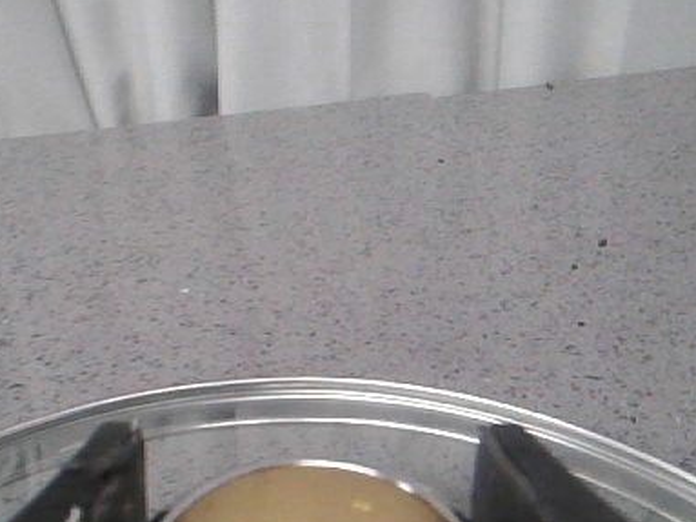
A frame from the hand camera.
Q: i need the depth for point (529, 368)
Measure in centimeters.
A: 32.6 cm
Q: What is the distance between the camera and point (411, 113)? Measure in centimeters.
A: 55.0 cm
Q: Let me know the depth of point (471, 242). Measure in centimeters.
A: 40.9 cm
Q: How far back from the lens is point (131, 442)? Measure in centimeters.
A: 10.2 cm
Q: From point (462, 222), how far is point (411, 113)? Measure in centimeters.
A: 14.3 cm
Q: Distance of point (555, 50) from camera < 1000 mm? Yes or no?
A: Yes
